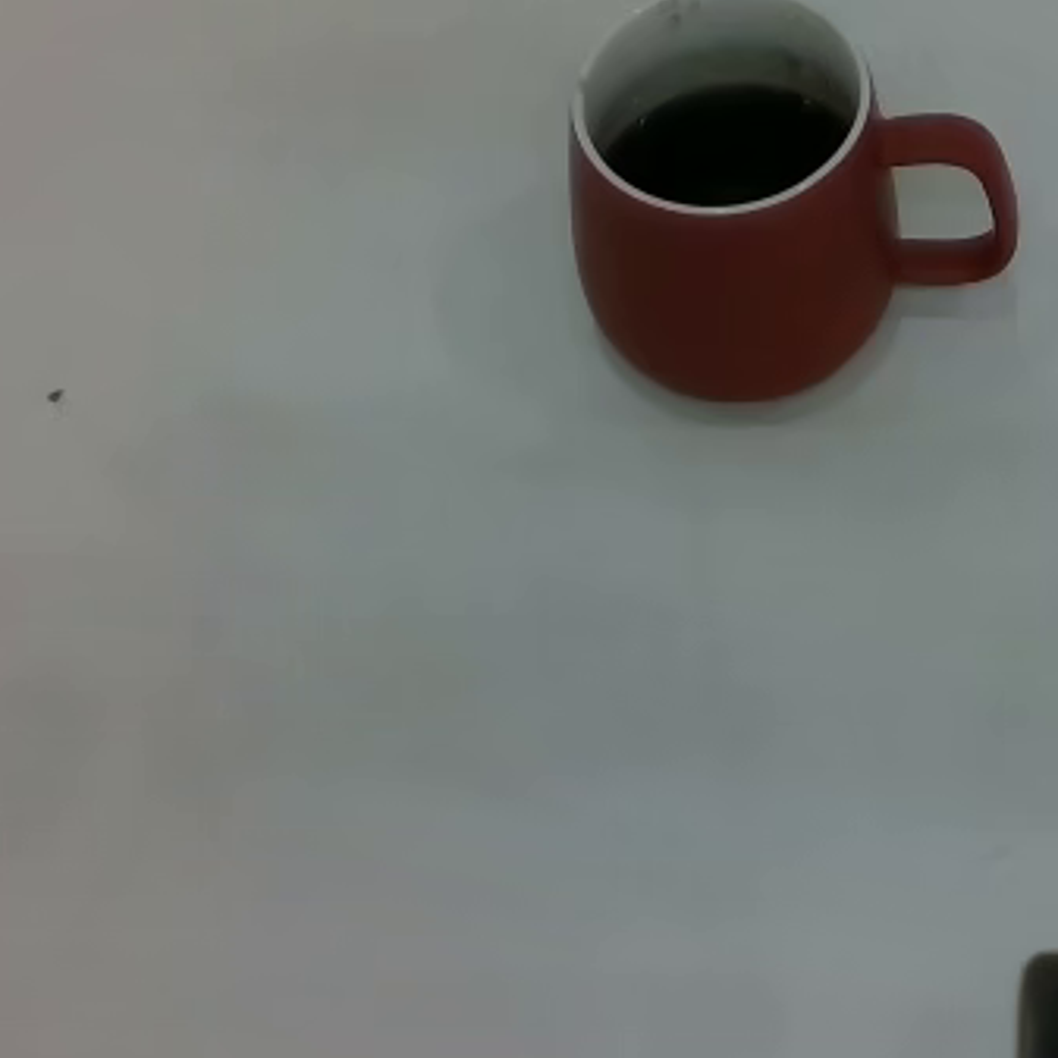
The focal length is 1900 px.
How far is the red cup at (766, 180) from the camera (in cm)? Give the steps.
Real size ~ 11.2 cm
Endpoints: (660, 4), (862, 340)
Apparent size = sqrt((862 - 660)**2 + (340 - 4)**2) = 392 px
Depth = focal length * real size / apparent size = 1900 * 11.2 / 392 = 54.3 cm
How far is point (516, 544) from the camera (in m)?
0.555
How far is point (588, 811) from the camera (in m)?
0.515
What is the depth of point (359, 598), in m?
0.549
